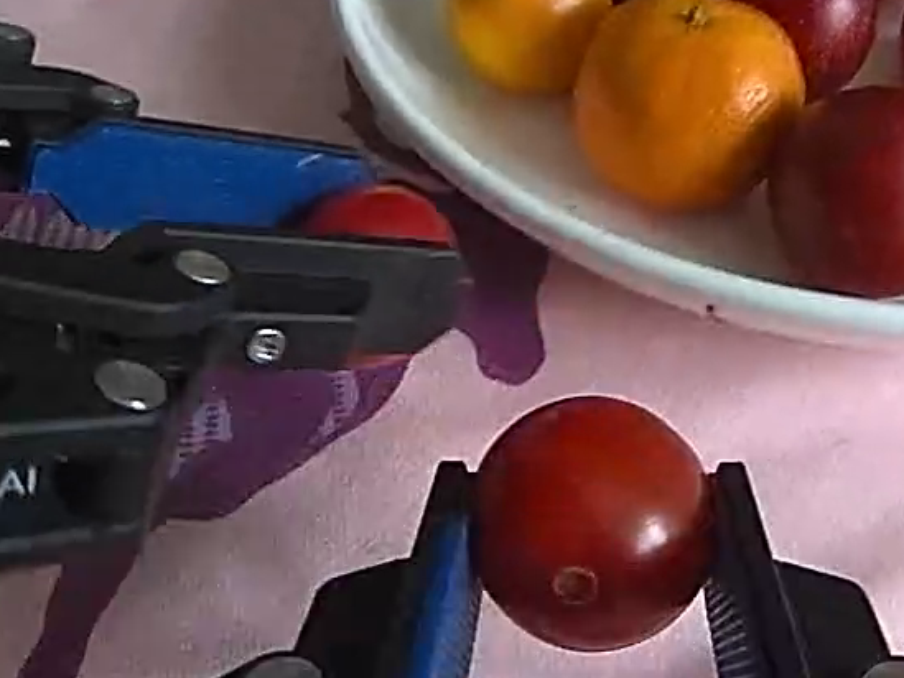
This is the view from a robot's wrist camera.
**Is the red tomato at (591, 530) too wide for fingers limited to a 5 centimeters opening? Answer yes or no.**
No.

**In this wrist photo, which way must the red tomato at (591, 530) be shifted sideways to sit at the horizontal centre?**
left

